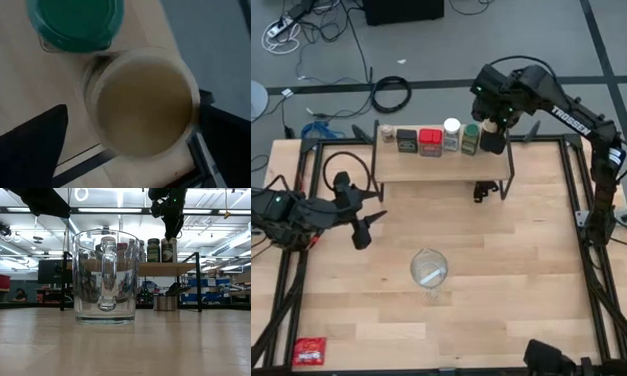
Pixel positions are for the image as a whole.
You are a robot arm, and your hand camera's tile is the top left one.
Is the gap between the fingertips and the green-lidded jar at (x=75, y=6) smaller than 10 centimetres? yep
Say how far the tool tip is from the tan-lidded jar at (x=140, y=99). about 0.4 inches
